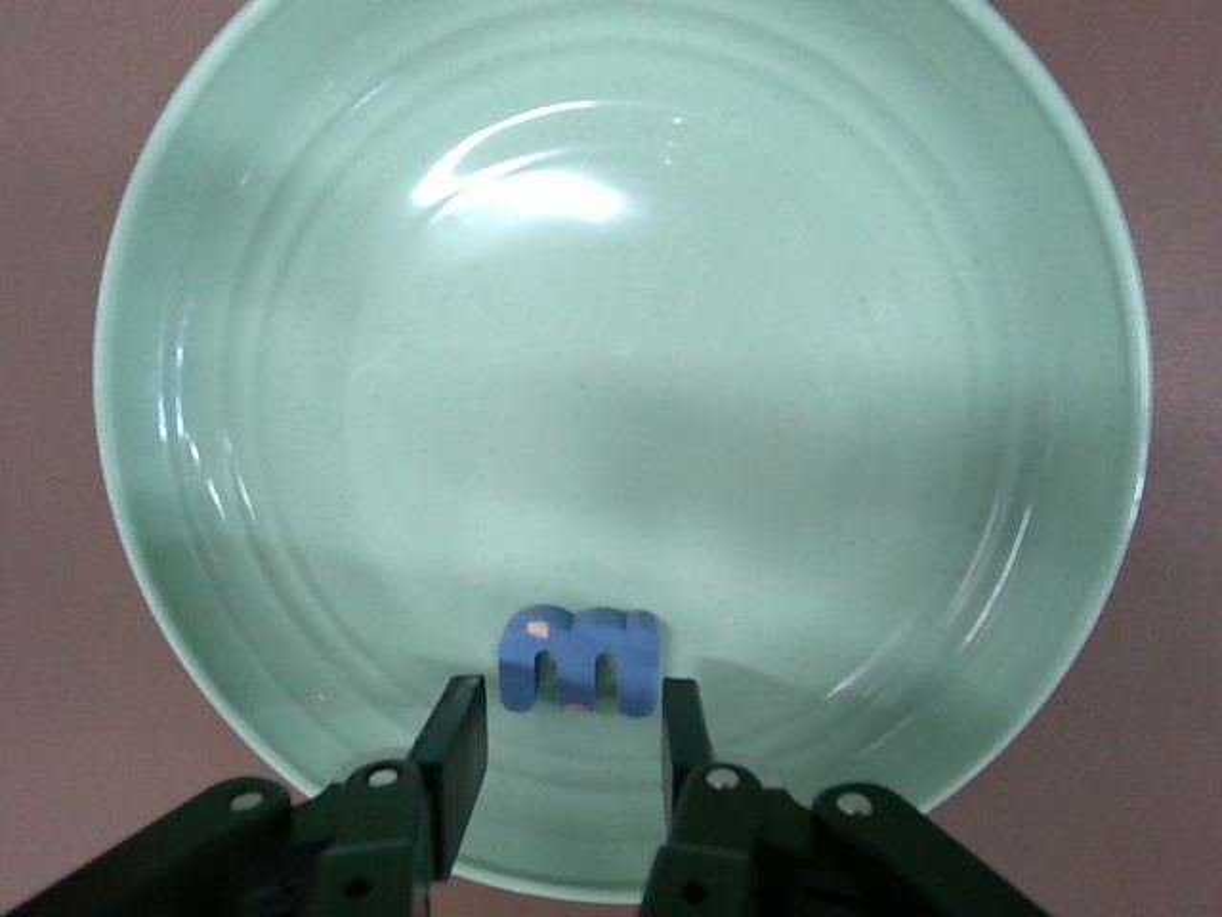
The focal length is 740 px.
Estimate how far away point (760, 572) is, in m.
0.17
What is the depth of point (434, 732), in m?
0.14
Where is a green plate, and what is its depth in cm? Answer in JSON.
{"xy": [611, 342], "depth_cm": 15.8}
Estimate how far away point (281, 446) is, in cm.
16.6
